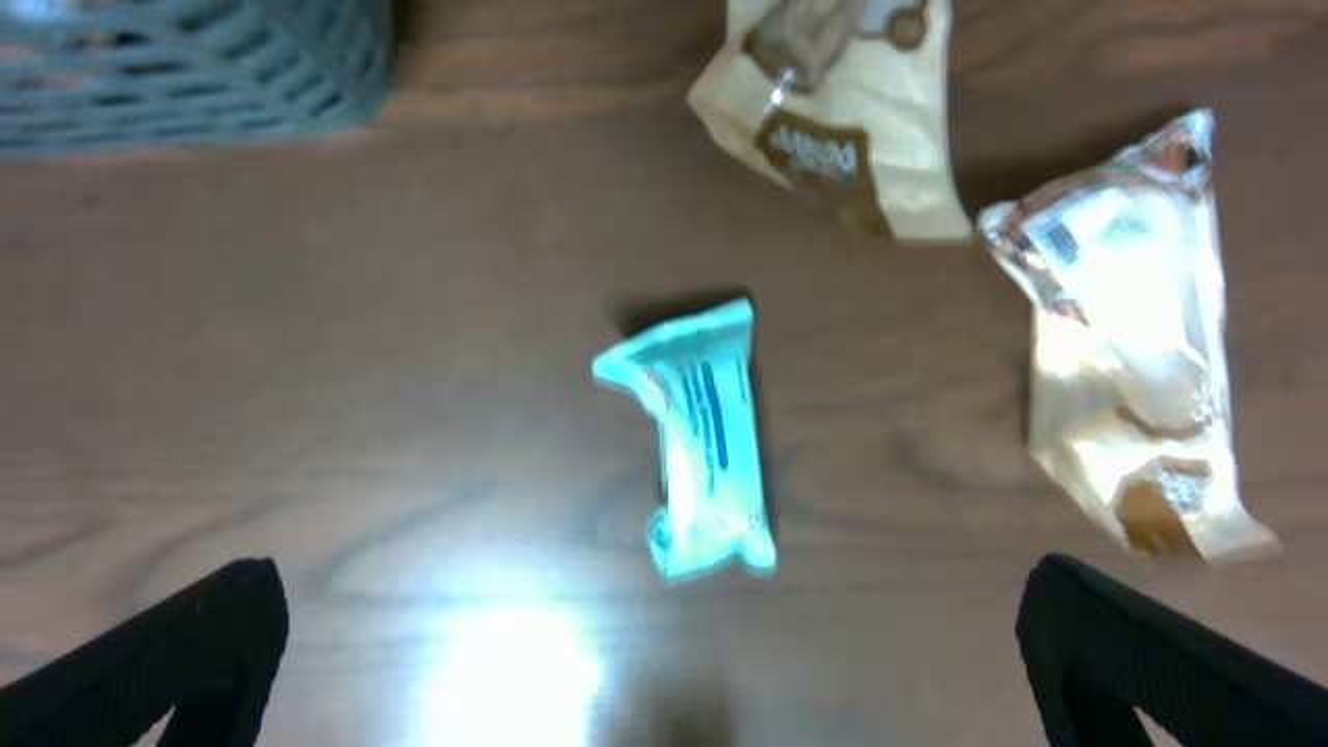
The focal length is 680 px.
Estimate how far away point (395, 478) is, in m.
0.347
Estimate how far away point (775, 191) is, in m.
0.352
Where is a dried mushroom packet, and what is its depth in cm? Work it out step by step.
Pixel: (1104, 241)
Endpoints: (1095, 168), (1152, 554)
Span in the image = sqrt((1152 - 1095)^2 + (554 - 168)^2) = 390 px
Real span: about 18.5 cm
Depth = focal length * real span / span in the image = 680 * 18.5 / 390 = 32.3 cm
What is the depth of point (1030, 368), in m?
0.356
